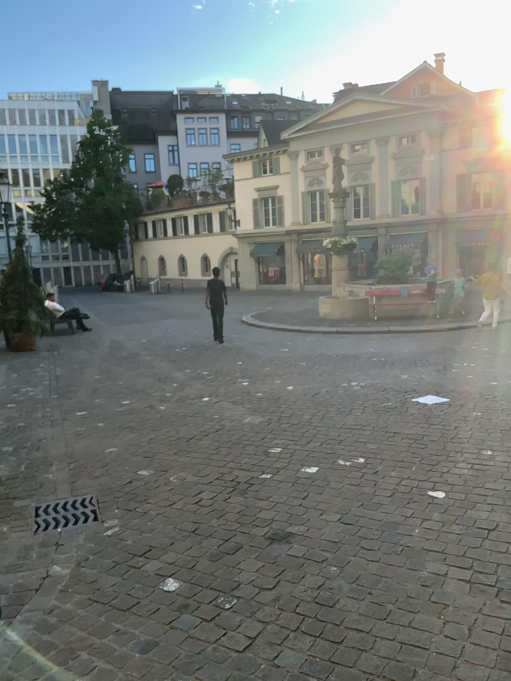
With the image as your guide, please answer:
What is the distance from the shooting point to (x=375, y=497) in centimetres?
336

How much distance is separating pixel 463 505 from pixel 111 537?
6.35 feet

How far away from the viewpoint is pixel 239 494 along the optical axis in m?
3.51

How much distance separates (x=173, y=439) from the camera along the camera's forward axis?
4746 mm

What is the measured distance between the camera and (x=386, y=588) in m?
2.40

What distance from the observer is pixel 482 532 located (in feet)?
9.43

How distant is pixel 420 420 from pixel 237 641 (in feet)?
10.4

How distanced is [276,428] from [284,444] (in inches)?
17.8

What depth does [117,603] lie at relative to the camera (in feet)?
7.79

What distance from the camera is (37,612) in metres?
2.33

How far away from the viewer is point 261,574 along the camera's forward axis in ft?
8.36

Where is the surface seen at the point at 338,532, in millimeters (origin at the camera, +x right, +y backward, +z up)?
(430, -2932, -1023)

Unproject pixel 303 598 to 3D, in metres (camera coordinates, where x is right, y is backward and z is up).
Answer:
(0.20, -2.35, -1.10)

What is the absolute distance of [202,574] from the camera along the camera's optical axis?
2576 mm

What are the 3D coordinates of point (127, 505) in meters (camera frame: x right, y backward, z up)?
(-0.77, -3.45, -1.04)

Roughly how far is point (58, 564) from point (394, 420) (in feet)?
10.1
